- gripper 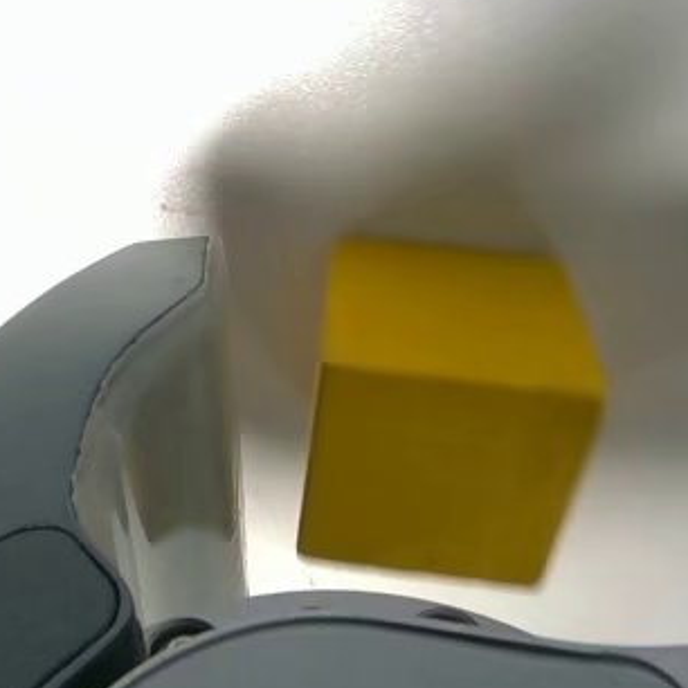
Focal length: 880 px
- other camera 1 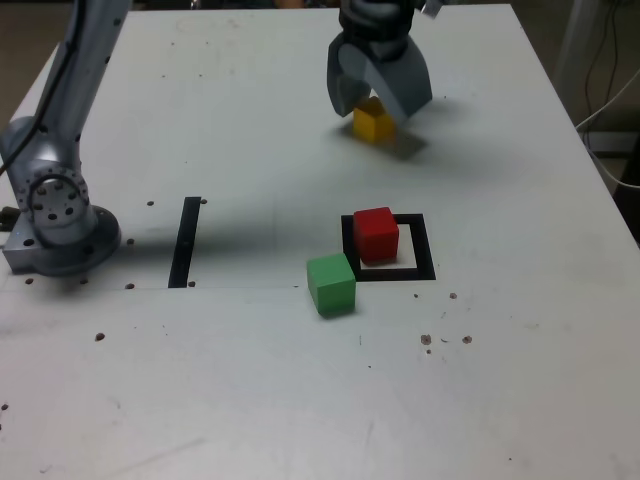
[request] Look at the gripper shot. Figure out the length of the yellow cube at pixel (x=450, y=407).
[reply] 5.5 centimetres
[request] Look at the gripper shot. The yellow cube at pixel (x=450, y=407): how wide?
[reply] 3.9 centimetres
